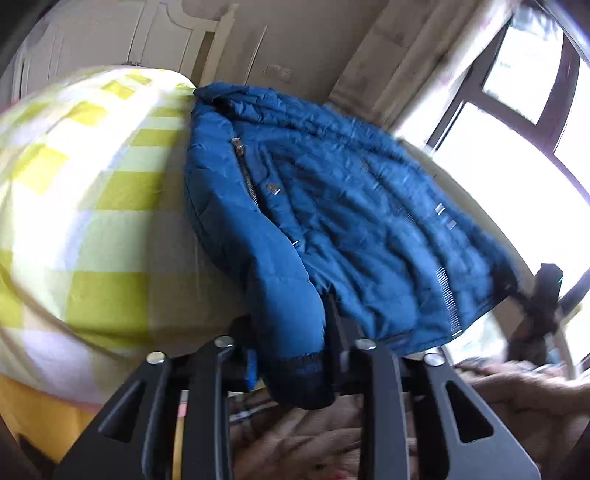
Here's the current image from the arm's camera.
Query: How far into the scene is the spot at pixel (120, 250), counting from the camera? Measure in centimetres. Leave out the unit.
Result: 11.0
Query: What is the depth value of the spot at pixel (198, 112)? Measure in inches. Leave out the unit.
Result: 10.1
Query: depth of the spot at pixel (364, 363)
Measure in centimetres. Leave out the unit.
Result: 6.9
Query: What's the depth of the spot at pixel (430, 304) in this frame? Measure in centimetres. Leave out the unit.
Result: 16.8
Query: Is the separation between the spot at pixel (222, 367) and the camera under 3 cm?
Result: No
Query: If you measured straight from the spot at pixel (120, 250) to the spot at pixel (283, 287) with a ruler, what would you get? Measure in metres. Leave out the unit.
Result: 0.106
